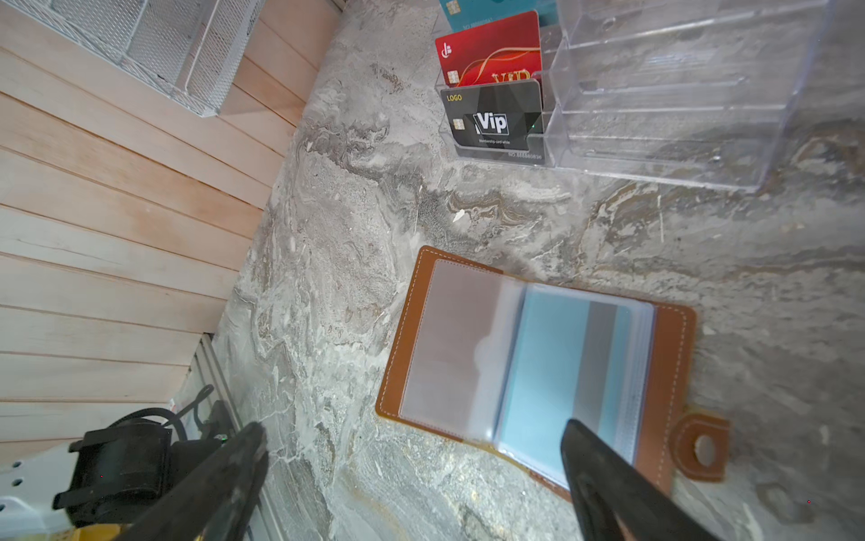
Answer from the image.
Suppose something hits the black card @ (492, 119) on the side next to the strap @ (699, 449). Does the black card @ (492, 119) move left or right in the image?
1) left
2) right
1)
First claim: the black card @ (492, 119) is nearer the camera than the strap @ (699, 449). Second claim: the strap @ (699, 449) is nearer the camera than the black card @ (492, 119). Which is true, the first claim or the second claim?
1) the second claim
2) the first claim
1)
If objects in the photo were listed from top to bottom, which of the black card @ (492, 119) or the wallet @ (467, 350) would come earlier?
1) the black card
2) the wallet
1)
Reading the image line by line, starting at the top like a page of text, which of the red card @ (492, 46) or the wallet @ (467, 350) comes earlier?
1) the red card
2) the wallet
1)
If the strap @ (699, 449) and the black card @ (492, 119) were towed in a line straight toward the camera, would the black card @ (492, 119) be in front?
1) no
2) yes
1)
